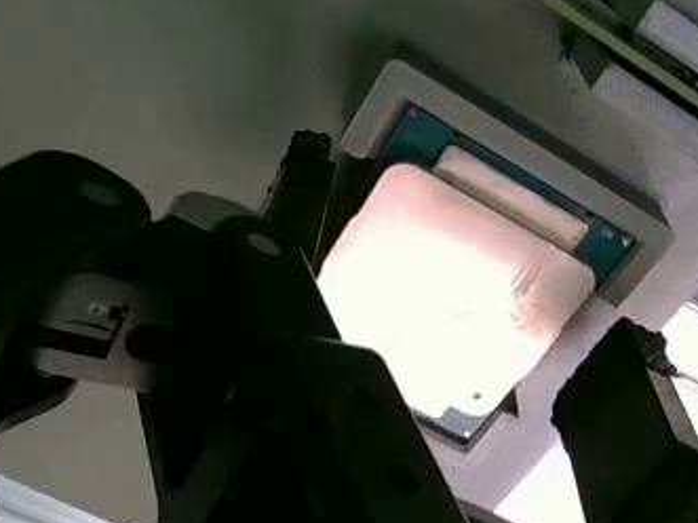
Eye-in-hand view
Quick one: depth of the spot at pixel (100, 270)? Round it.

10 centimeters.

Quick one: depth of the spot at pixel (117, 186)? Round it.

11 centimeters.

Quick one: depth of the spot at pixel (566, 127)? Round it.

15 centimeters.

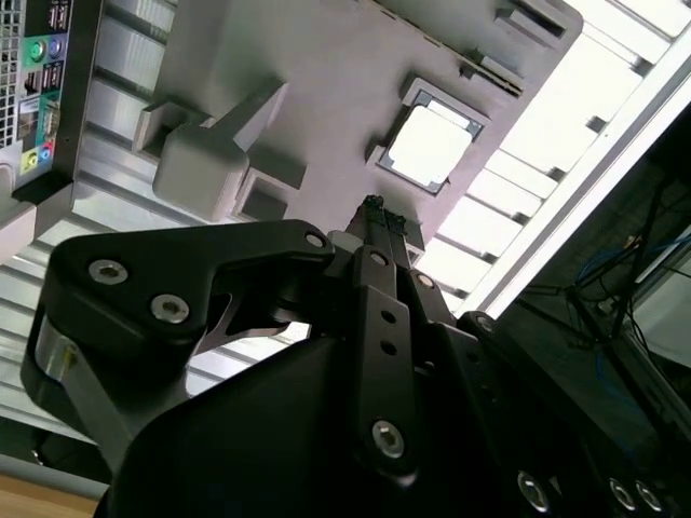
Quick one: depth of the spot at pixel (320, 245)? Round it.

12 centimeters.

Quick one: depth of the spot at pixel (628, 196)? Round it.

119 centimeters.

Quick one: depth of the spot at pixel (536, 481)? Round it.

7 centimeters.

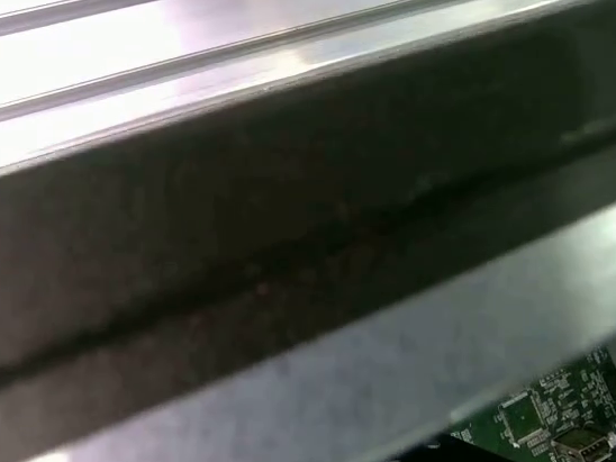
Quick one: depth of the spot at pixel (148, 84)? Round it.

19 centimeters.

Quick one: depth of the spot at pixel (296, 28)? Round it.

21 centimeters.

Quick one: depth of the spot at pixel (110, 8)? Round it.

19 centimeters.

